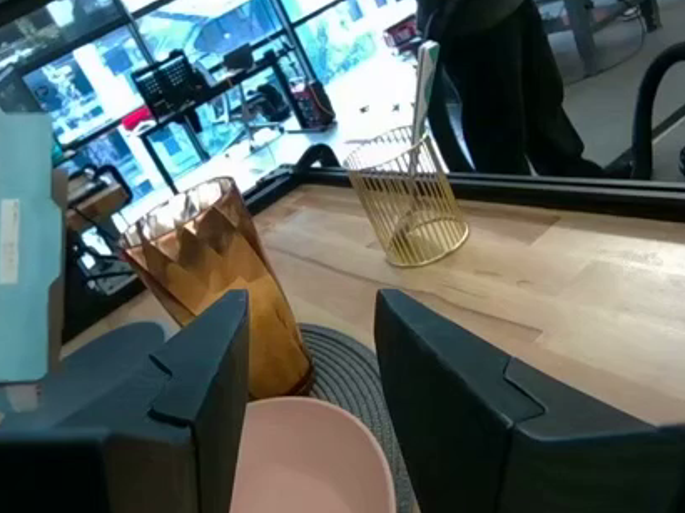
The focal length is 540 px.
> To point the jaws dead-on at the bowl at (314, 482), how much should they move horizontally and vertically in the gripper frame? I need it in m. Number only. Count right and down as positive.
(0.014, 0.188)
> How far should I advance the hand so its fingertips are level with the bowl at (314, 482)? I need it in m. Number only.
0.142
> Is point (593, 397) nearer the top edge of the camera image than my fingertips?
no
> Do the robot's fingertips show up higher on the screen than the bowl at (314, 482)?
yes
